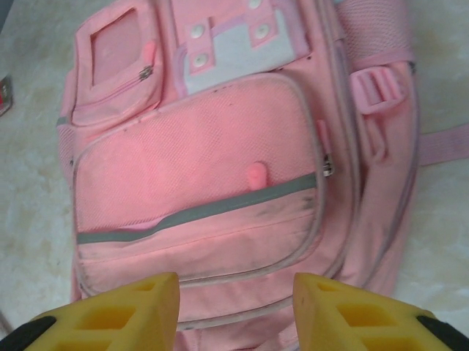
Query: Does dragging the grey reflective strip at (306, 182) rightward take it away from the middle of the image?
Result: yes
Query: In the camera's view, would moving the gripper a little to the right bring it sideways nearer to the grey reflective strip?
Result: yes
